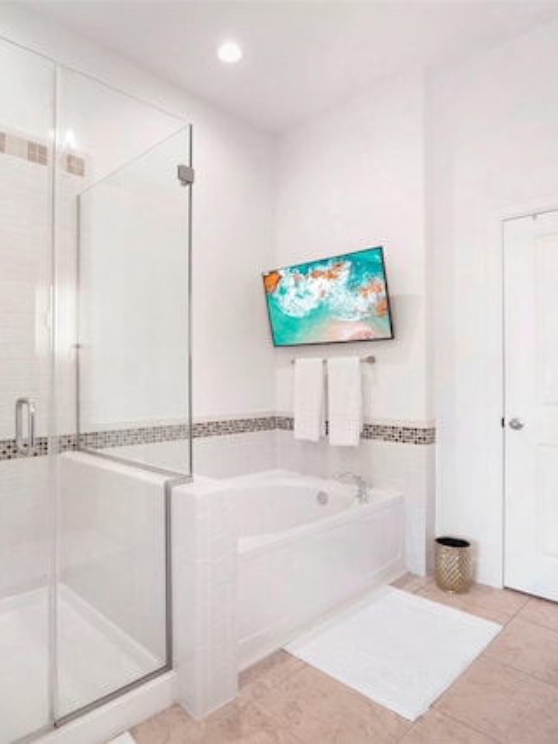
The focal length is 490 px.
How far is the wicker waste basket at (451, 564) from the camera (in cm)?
248.8
